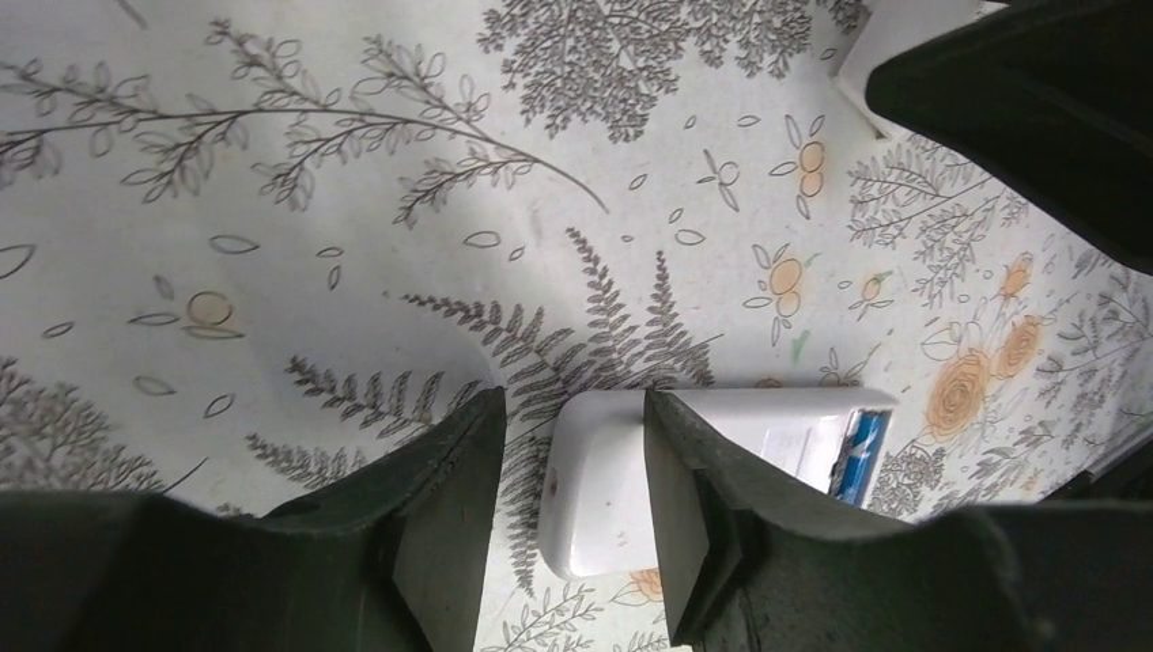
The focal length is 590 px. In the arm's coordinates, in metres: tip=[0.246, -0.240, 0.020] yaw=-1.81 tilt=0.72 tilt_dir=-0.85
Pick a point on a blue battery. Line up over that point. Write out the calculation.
Blue battery: at (874, 420)
Spot straight below the gripper: (552, 389)
Gap right in the image ≈ 0.121 m
Gap up in the image ≈ -0.030 m
Image right, in the arm's axes = (cos(yaw), sin(yaw)) = (cos(-1.81), sin(-1.81)) = (-0.237, -0.972)
Image up, in the arm's axes = (-sin(yaw), cos(yaw)) = (0.972, -0.237)
Move = gap right * image right + gap up * image up = 0.121 * (-0.237, -0.972) + (-0.030) * (0.972, -0.237) = (-0.058, -0.111) m
Target = tip + move = (0.246, -0.240) + (-0.058, -0.111) = (0.188, -0.351) m
Distance to move = sqrt((-0.058)^2 + (-0.111)^2) = 0.125 m
Lined up before the move (within 0.02 m)? 0.125 >= 0.02, so no
